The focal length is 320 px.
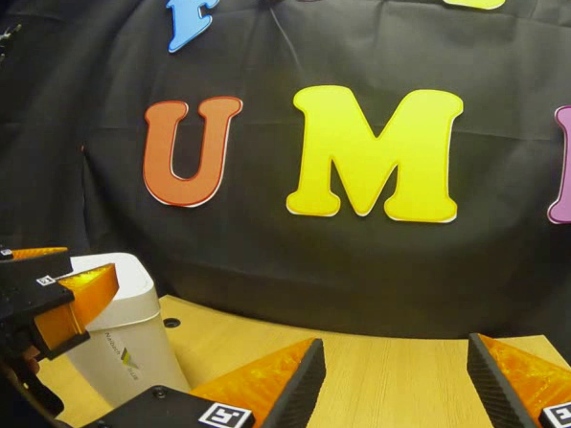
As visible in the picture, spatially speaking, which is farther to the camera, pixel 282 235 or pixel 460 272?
pixel 282 235

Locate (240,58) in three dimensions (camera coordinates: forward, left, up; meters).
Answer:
(0.701, 0.149, 0.436)

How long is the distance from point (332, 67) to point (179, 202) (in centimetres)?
54.2

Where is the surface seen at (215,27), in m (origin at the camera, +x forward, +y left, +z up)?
(0.722, 0.260, 0.579)

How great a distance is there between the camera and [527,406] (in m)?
0.057

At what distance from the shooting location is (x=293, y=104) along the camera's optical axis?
2.194 feet

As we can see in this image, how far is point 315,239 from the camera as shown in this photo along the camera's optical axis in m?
0.684

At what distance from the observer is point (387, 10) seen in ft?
1.932

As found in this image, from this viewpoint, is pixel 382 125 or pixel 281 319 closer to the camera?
pixel 382 125

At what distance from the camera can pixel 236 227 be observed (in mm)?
752

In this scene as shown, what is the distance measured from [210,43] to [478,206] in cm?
84.5

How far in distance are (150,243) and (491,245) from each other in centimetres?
90.7

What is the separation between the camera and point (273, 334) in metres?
0.719

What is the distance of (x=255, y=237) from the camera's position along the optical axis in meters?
0.738

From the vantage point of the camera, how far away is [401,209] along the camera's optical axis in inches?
23.84

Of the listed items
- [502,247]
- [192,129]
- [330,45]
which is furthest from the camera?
[192,129]

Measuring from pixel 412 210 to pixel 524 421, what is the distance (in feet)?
1.935
